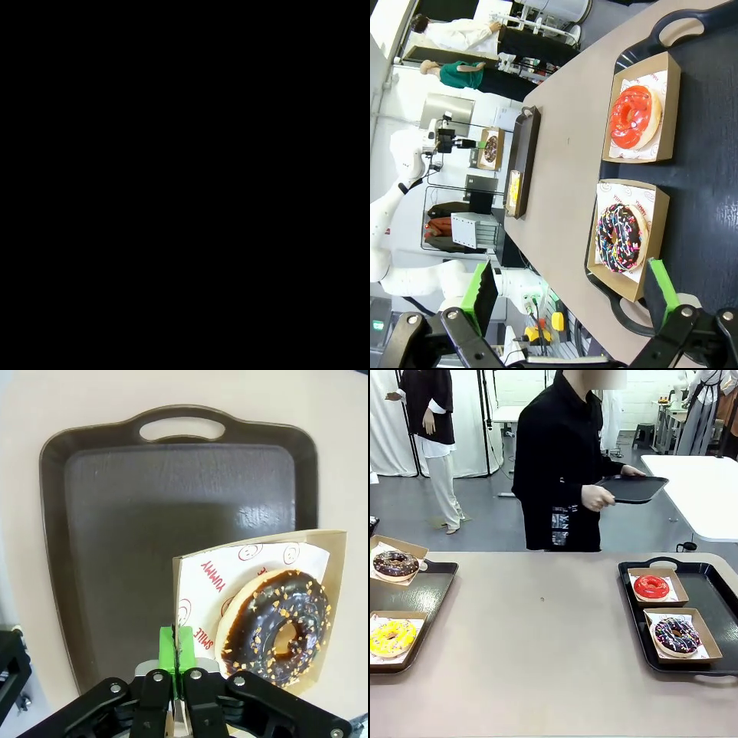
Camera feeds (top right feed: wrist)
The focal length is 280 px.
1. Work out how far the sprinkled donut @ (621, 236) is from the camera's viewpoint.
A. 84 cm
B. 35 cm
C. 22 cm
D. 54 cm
B
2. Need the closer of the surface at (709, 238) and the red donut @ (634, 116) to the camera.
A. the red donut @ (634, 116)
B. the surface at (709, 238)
B
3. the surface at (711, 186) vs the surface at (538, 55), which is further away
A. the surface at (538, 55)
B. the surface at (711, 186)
A
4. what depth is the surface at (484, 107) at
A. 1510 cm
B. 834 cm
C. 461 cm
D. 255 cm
C
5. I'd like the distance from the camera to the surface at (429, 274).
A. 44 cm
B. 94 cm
B
